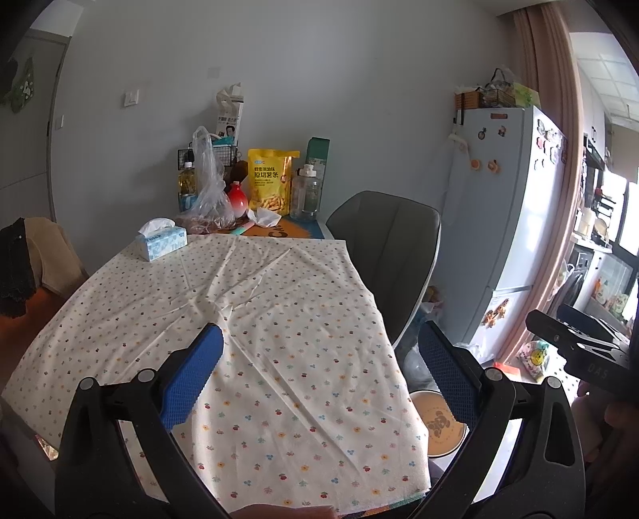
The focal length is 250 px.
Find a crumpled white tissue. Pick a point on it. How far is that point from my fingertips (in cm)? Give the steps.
Where the fingertips would meet: pixel (318, 319), depth ≈ 13.1 cm
Crumpled white tissue: pixel (264, 216), depth ≈ 93.6 cm
Forward = object depth - fingertip depth = 93.6 - 13.1 = 80.5 cm
Right of the fingertips ≈ -21.4 cm
Down from the fingertips ≈ -18.9 cm
Distance = √(forward² + right² + down²) = √(80.5² + (-21.4)² + (-18.9)²) = 85.4 cm
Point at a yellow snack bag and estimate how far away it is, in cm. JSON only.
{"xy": [270, 180], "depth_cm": 93.8}
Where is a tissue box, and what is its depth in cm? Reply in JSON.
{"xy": [161, 242], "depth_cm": 56.4}
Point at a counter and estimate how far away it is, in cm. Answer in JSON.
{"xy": [279, 318], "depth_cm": 42.4}
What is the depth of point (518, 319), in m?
1.065
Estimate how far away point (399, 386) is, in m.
0.305
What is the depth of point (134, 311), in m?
0.362
